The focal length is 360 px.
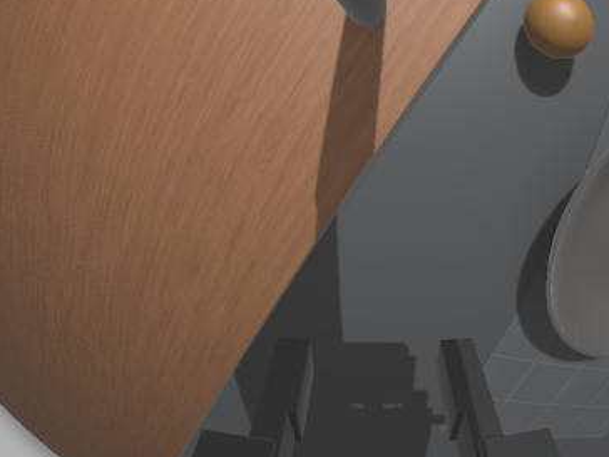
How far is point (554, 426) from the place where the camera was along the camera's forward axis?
274mm

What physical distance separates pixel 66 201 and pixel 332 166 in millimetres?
997

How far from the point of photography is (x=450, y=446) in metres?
0.310

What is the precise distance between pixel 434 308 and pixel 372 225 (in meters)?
0.079

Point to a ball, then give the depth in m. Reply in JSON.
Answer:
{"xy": [557, 24], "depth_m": 0.122}

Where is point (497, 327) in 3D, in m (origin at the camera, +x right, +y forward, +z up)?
(0.143, 0.239, -0.078)

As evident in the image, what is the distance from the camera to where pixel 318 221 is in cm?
93.1

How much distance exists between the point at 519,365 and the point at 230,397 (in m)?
0.275

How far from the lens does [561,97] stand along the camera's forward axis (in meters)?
0.166

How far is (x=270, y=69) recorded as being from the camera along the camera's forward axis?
80.1 centimetres

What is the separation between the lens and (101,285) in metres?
1.260

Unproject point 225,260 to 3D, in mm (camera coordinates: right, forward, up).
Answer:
(-236, 1052, -94)

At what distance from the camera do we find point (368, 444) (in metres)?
0.330

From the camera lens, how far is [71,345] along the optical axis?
1.538m
